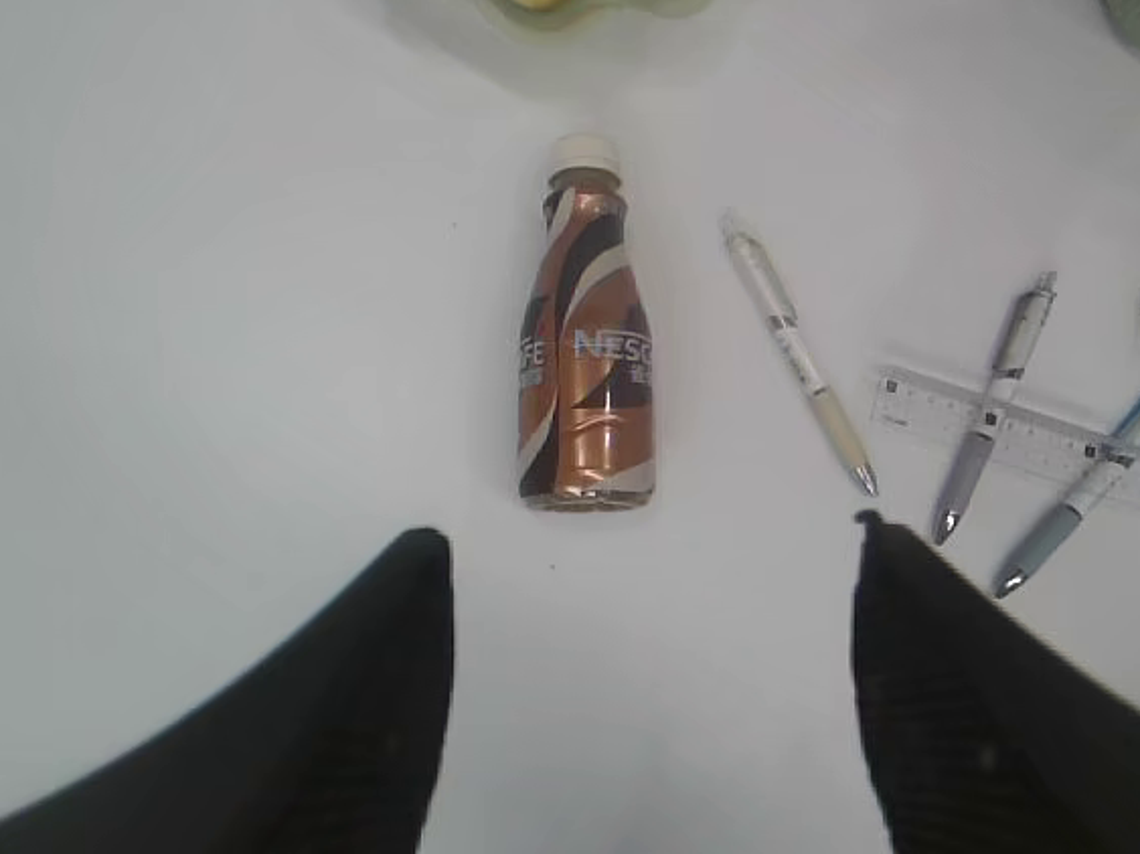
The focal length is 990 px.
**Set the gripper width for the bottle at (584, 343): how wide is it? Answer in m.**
0.052

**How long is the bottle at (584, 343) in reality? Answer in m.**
0.164

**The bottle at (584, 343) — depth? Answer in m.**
0.404

